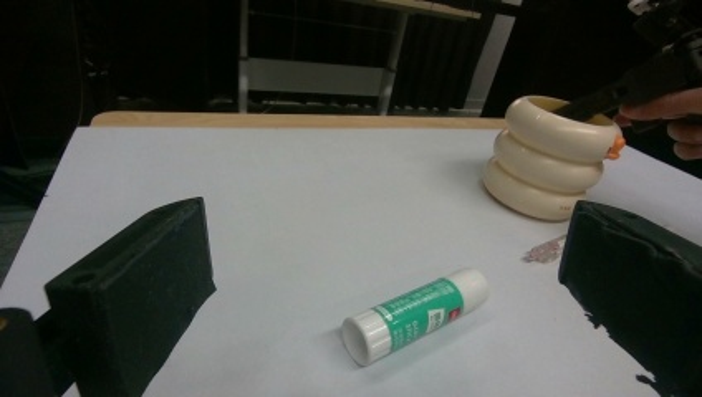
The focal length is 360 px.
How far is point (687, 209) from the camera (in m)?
0.441
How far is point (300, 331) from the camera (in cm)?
19.8
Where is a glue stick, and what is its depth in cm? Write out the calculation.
Pixel: (383, 328)
Opposite edges: (406, 294), (425, 332)
Size in pixels = √((425 - 406)² + (332 - 294)²) = 42 px
Real size ≈ 2.3 cm
Depth = focal length × real size / size in pixels = 360 × 2.3 / 42 = 19.7 cm
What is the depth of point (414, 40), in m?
2.340
